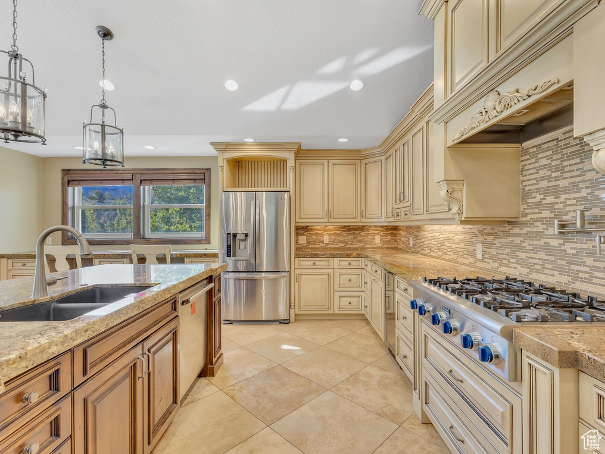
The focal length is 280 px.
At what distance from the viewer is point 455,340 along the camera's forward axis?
1.31 metres

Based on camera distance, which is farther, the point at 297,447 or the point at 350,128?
the point at 350,128

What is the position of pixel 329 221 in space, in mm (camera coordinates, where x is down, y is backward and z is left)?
(-77, -3961, -387)

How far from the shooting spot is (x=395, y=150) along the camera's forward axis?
130 inches

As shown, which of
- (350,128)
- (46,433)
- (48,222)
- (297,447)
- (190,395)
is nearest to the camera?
(46,433)

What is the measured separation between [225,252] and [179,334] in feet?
6.05

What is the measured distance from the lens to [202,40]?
237 centimetres

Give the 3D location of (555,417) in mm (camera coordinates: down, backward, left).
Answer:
(550, -796, -731)

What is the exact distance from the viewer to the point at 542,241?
1644mm

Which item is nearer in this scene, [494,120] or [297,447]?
[494,120]

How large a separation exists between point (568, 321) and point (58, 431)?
1743 mm

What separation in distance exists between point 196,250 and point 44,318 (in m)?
2.80

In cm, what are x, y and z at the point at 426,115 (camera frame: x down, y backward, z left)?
(-97, -238, -107)

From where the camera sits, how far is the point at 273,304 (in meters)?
3.61

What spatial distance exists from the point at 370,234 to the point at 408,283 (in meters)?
2.35

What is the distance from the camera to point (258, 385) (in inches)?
85.6

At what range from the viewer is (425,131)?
242cm

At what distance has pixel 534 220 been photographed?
1704mm

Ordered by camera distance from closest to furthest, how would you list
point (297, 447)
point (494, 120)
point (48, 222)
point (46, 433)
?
point (46, 433)
point (494, 120)
point (297, 447)
point (48, 222)

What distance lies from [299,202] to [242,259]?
1139 millimetres

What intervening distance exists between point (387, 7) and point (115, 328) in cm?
268

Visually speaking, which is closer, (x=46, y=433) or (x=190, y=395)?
(x=46, y=433)

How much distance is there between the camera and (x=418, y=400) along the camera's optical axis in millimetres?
1776
